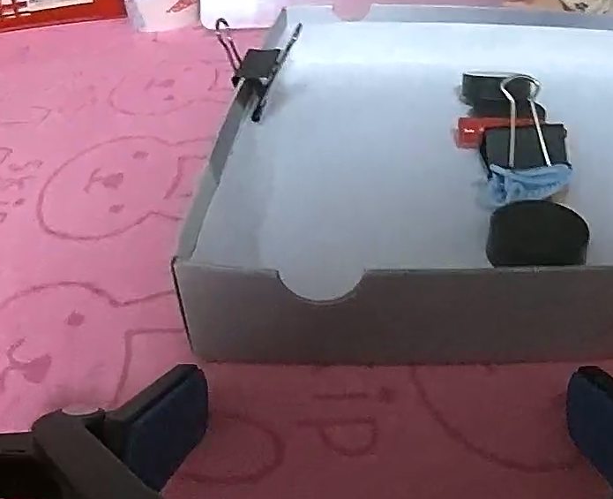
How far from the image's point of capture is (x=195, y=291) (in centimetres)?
16.4

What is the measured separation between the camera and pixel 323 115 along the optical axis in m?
0.29

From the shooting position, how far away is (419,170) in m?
0.25

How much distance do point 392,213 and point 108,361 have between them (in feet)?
0.36

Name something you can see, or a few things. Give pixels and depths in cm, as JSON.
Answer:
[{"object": "shallow grey cardboard box", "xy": [572, 317], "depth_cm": 15.8}, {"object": "binder clip", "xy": [524, 145], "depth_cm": 24.3}]

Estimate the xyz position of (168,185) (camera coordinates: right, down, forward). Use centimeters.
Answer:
(-5.6, -2.5, 25.9)

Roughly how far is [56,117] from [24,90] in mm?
61

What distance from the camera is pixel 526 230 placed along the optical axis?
7.91 inches

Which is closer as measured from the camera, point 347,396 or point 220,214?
point 347,396

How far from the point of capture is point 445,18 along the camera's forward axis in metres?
0.33

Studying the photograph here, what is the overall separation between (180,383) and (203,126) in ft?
0.61

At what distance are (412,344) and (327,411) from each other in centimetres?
2.8

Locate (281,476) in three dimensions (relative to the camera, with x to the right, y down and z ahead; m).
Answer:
(-0.007, 0.054, 0.150)

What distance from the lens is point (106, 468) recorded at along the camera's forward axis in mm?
83

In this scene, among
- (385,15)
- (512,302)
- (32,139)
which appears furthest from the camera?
(385,15)

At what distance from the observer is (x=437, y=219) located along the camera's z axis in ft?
0.74

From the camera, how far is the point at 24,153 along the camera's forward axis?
0.29 metres

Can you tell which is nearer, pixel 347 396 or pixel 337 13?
pixel 347 396
